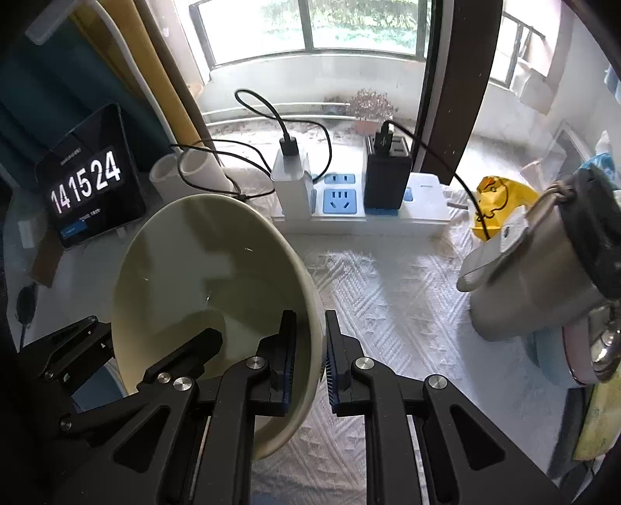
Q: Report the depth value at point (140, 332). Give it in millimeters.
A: ~111mm
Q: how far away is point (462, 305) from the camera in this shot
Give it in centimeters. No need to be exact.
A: ~20cm
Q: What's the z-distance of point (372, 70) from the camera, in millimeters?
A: ~1185mm
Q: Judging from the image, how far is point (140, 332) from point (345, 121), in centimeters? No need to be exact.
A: ~160cm
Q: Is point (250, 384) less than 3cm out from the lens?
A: no
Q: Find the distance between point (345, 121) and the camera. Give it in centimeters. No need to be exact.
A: ~138cm
